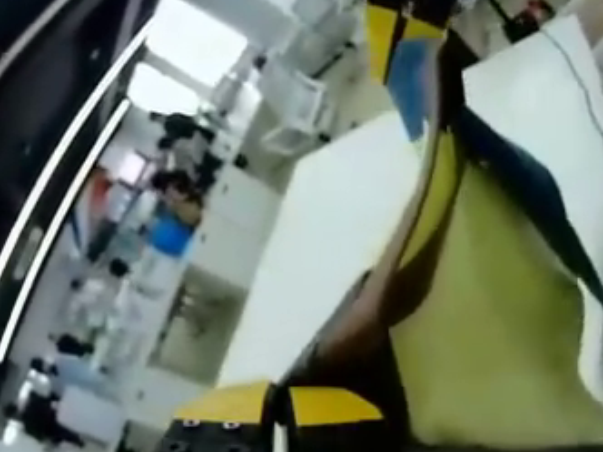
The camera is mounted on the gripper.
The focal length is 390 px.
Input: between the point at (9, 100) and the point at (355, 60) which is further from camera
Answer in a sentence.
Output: Of the point at (9, 100) and the point at (355, 60), the more distant from the viewpoint is the point at (355, 60).
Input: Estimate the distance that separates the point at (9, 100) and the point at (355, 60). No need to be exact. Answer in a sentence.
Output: The point at (355, 60) lies at a distance from the point at (9, 100) of about 12 ft.
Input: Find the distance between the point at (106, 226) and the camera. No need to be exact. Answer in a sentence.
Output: From where the picture was taken, the point at (106, 226) is about 19 ft away.
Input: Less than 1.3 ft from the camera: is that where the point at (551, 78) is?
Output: No
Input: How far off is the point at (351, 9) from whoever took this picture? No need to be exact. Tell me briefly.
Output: The depth of the point at (351, 9) is 11 ft.
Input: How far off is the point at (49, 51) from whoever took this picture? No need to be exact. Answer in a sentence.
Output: Seen from the camera, the point at (49, 51) lies at a depth of 10 ft.
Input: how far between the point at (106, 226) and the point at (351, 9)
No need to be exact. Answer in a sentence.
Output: As the crow flies, the point at (106, 226) to the point at (351, 9) is 16 ft.
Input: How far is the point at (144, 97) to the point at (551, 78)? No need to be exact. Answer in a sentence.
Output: The vector from the point at (144, 97) to the point at (551, 78) has a length of 26 ft.
